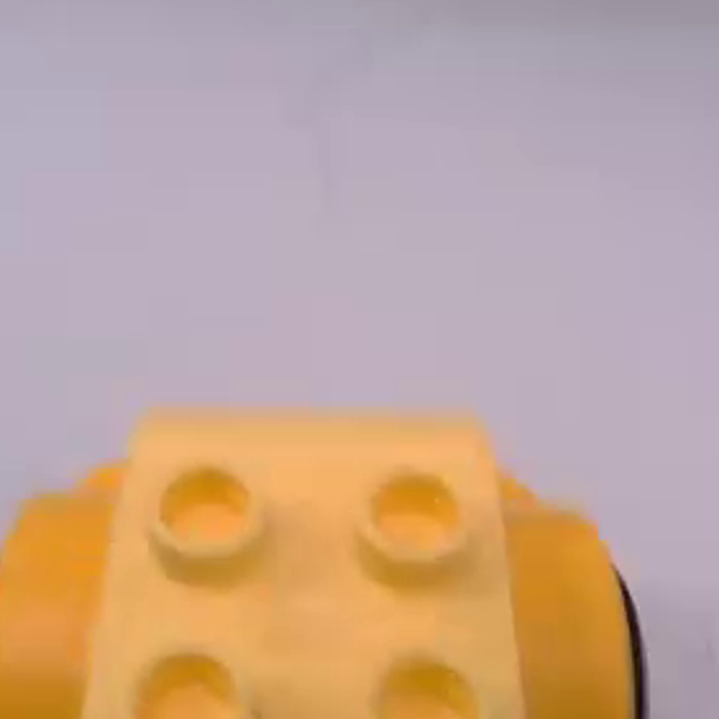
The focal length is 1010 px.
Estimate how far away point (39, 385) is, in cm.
14.5
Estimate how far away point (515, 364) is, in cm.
14.9
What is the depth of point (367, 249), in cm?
16.5
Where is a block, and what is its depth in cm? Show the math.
Pixel: (303, 681)
Edges: (93, 630), (513, 630)
Span in the image = 513 - 93 = 420 px
True span ≈ 3.1 cm
Depth = focal length × true span / span in the image = 1010 × 3.1 / 420 = 7.5 cm
